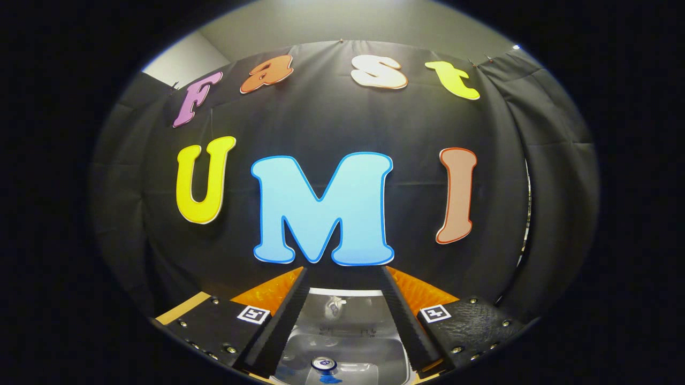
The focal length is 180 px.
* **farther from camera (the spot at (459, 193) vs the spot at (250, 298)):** the spot at (459, 193)
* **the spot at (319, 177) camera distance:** 0.388 m
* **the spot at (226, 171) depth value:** 0.400 m
